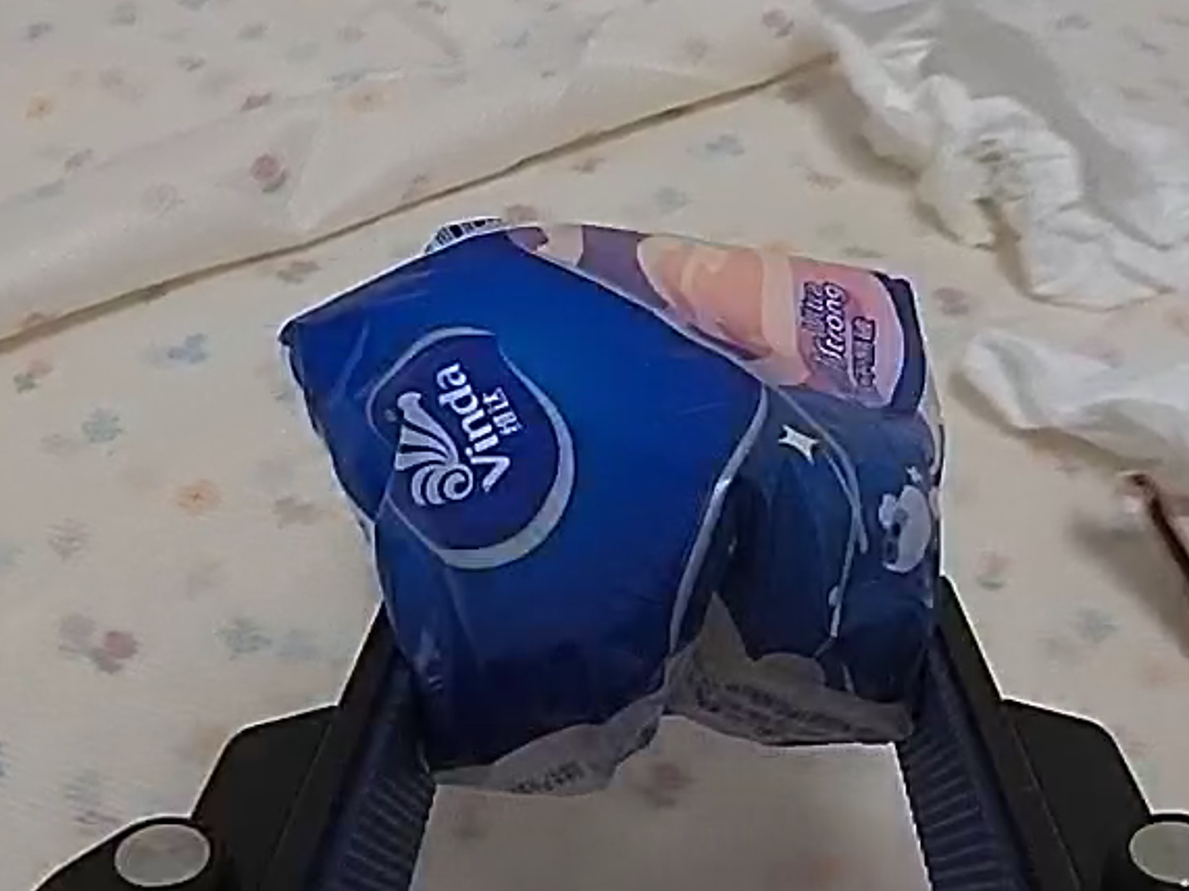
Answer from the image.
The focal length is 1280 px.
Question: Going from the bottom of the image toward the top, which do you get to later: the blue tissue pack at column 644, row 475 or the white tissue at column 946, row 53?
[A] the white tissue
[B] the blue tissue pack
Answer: [A]

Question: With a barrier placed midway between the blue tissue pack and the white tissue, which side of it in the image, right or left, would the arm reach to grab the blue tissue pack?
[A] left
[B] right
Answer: [A]

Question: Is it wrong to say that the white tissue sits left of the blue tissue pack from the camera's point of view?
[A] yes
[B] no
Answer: [A]

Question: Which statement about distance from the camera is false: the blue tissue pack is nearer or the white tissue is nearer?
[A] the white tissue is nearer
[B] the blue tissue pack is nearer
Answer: [A]

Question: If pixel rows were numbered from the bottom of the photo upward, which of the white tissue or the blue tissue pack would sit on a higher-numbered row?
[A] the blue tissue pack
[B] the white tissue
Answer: [B]

